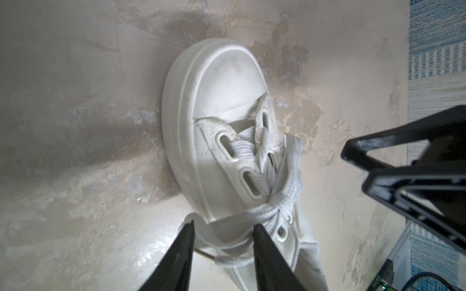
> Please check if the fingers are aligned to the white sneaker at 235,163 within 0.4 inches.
Nope
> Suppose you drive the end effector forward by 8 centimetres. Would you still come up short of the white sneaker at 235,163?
Nope
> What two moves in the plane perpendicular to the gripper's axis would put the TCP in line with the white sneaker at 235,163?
Right: 0.4 inches, up: 0.8 inches
